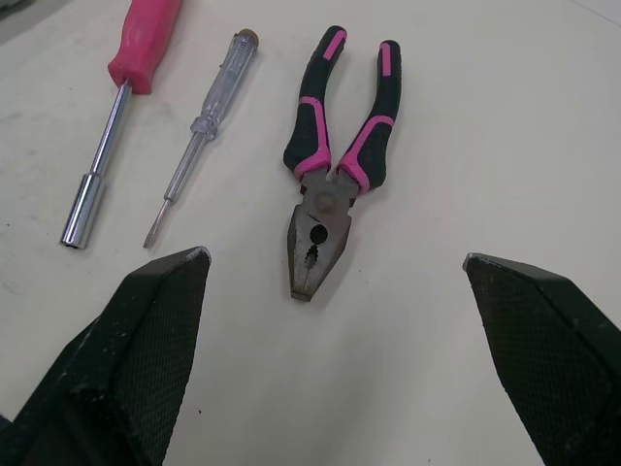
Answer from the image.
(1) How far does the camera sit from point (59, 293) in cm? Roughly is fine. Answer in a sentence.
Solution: From the viewpoint of this photo, point (59, 293) is 16 cm away.
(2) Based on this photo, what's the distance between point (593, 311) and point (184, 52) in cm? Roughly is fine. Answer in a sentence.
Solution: The straight-line distance between point (593, 311) and point (184, 52) is 22 cm.
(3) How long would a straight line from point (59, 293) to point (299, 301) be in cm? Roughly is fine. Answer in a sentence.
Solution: Measured point to point, point (59, 293) and point (299, 301) are 10 cm apart.
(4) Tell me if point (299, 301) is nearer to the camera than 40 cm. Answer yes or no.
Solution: Yes.
